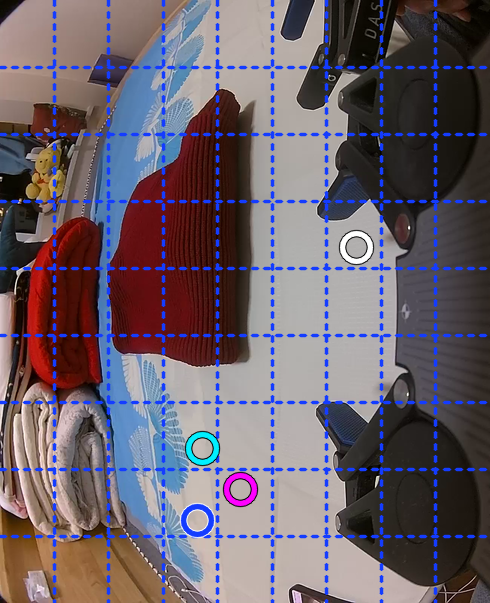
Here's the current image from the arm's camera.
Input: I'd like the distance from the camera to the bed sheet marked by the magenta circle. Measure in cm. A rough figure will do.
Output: 32
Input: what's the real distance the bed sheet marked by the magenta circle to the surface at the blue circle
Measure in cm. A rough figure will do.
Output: 20
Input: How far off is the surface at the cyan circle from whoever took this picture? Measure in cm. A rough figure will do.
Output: 39
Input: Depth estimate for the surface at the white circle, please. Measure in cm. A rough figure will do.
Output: 22
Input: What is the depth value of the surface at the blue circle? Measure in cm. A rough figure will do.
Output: 41
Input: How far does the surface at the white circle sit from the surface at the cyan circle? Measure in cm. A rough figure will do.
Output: 35
